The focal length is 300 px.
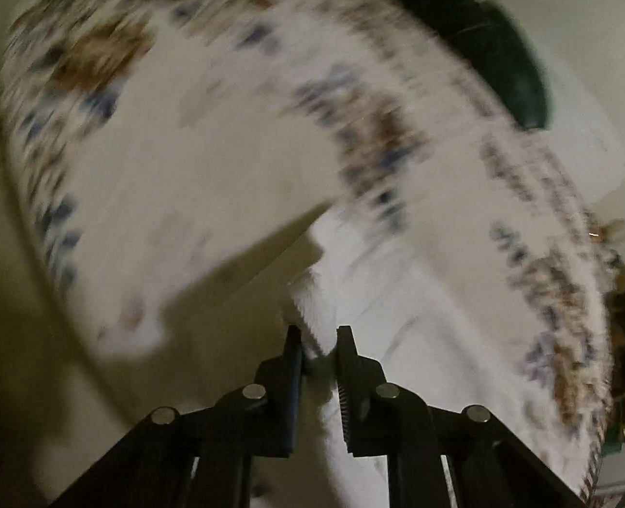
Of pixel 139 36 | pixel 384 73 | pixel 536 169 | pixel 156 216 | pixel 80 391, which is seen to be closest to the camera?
pixel 80 391

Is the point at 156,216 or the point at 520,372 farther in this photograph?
the point at 520,372

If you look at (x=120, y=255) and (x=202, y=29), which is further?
(x=202, y=29)

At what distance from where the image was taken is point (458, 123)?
20.41 inches

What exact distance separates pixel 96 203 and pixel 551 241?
80.3 cm

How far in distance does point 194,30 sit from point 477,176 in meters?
0.492

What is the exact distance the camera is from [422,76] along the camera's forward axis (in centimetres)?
56.1

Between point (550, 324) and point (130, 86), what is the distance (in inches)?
26.27

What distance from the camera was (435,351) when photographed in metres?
0.247

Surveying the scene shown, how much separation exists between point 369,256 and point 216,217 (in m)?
0.135

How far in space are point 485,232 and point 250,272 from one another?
32.3 cm

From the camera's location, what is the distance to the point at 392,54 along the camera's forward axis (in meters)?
0.541

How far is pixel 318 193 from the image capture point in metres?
0.265

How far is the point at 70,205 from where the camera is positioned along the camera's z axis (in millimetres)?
178

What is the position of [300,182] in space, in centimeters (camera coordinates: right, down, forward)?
(-1.1, -6.4, 26.3)

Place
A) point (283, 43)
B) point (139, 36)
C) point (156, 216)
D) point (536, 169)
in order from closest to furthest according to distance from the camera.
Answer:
point (156, 216)
point (139, 36)
point (283, 43)
point (536, 169)

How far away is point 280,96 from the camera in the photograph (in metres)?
0.297

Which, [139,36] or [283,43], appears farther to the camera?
[283,43]

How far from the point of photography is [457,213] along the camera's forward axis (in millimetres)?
345

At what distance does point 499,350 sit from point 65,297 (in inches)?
16.58

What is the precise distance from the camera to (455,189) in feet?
1.213

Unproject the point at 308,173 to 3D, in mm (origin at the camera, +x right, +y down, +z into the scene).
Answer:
(-4, -74, 269)

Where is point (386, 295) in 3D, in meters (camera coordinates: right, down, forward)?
(0.065, 0.036, 0.251)
